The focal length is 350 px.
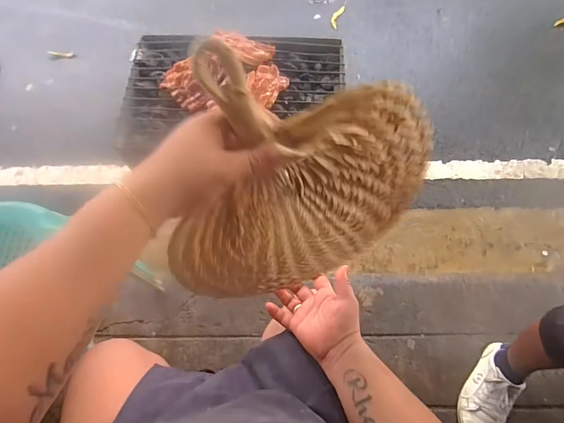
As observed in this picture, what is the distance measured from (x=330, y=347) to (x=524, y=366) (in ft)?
2.274

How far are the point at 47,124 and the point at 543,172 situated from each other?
2420mm

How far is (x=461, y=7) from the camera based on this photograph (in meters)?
2.052

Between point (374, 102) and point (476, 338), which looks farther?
point (476, 338)

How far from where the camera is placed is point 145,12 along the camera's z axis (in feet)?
6.916

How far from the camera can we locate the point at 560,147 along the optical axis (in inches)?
65.08

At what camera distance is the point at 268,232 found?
39.6cm

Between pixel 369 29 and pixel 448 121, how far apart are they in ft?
2.354

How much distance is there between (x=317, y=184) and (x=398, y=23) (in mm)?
1985

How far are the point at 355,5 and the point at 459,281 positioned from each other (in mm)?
1713

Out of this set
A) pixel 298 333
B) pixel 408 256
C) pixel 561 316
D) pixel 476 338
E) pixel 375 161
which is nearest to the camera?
pixel 375 161

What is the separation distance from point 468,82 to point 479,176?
1.873ft

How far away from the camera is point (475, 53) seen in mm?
1896

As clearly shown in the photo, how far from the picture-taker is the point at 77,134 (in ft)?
6.242

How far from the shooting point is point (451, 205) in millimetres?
1506

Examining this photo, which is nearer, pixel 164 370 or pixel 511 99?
pixel 164 370

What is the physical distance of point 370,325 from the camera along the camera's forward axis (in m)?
1.117

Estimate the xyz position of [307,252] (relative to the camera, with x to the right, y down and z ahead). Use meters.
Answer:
(0.032, 0.051, 0.436)

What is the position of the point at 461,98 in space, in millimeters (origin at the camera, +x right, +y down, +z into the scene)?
(895, -561, 1762)

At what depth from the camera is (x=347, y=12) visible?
6.765 ft

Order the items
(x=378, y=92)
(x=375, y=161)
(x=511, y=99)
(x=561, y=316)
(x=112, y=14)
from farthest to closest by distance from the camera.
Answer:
(x=112, y=14)
(x=511, y=99)
(x=561, y=316)
(x=375, y=161)
(x=378, y=92)

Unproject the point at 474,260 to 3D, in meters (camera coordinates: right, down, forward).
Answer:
(0.762, 0.195, 1.405)

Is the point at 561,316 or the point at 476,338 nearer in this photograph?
the point at 561,316
